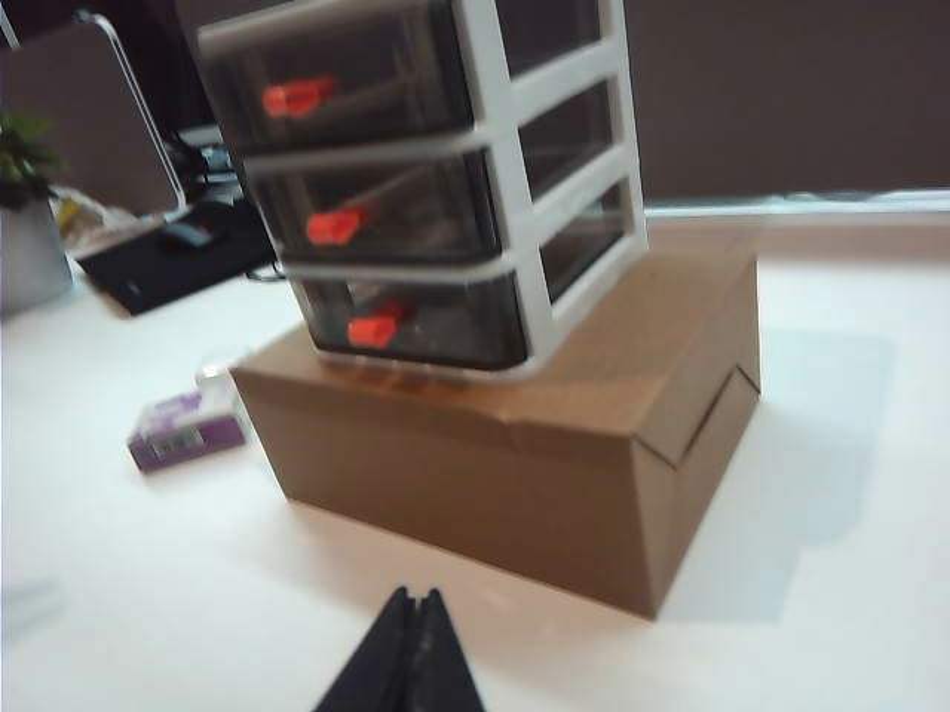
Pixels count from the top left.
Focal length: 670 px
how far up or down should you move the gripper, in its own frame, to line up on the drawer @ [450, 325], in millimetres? 62 down
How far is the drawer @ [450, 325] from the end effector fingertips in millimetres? 206
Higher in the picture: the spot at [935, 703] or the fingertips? the fingertips
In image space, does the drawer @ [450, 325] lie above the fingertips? yes
